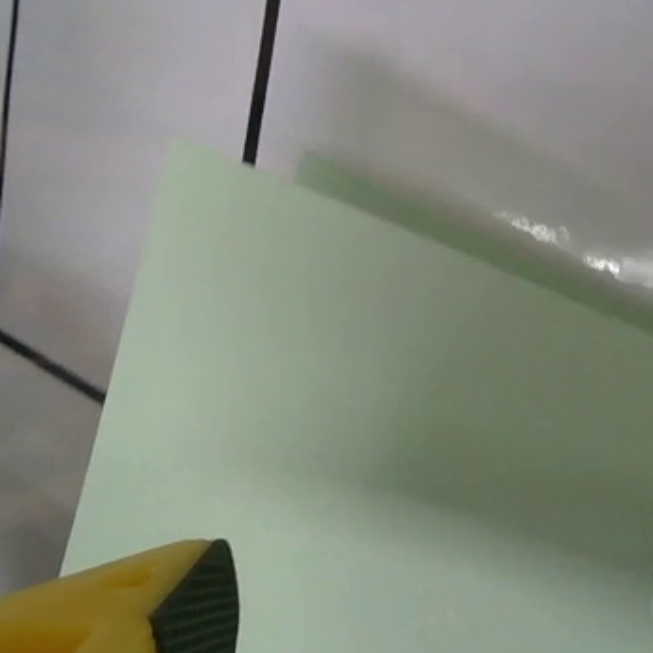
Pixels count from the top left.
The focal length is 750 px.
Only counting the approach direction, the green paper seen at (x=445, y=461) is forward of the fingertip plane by 2.7 centimetres.
